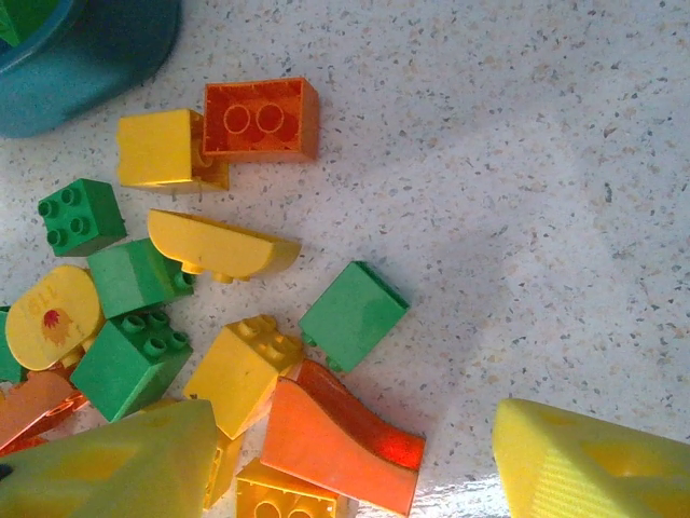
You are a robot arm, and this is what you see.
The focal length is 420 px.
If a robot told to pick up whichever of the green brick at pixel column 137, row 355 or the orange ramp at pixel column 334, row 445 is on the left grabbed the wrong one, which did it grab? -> The orange ramp
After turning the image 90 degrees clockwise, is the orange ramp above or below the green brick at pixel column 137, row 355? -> Below
